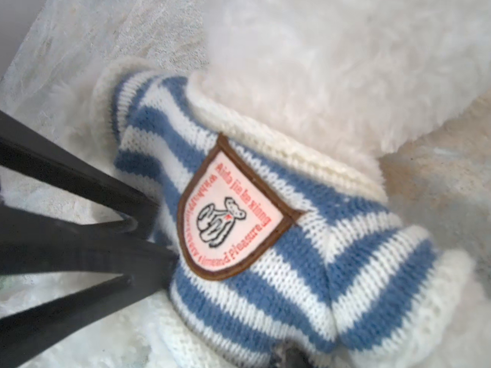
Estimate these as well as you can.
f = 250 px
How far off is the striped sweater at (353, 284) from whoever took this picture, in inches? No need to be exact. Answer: 3 in
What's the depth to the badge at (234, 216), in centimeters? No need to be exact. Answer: 8 cm
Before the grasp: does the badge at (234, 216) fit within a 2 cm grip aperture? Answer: no
